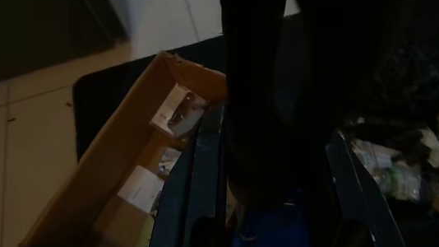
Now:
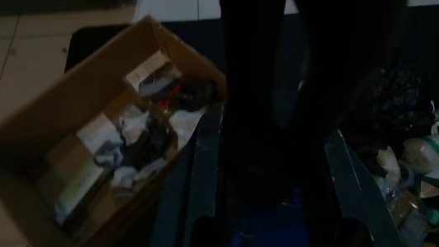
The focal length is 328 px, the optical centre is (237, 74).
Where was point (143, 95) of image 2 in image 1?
[179, 134]
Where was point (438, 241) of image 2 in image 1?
out of view
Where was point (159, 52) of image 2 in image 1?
[177, 85]
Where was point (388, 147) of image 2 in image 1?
[426, 126]
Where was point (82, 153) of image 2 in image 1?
[129, 212]
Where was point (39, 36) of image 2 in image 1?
[37, 96]
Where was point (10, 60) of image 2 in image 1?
[12, 130]
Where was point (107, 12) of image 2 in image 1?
[104, 55]
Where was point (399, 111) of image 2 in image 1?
[430, 89]
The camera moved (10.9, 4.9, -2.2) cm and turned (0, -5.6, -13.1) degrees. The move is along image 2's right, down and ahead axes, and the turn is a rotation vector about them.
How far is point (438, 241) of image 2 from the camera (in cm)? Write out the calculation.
In image 1: out of view, so can't triangulate
Estimated depth ≈ 55.3 cm
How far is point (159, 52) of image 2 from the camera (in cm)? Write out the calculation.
In image 1: (177, 85)
Lens distortion: small
Without the rotation = (177, 85) rotated by (0, 5.6, 13.1) degrees = (208, 75)
Shift in x = 208 - 159 = 49 px
Pixels from centre = 208 - 237 = -29 px
Depth = (focal length · move right - pixels from centre · move ahead) / shift = (328 · 10.9 - (-29) · (-2.2)) / 49 = (3575.2 - 63.8) / 49 = 3511.4 / 49 = 71.7 cm
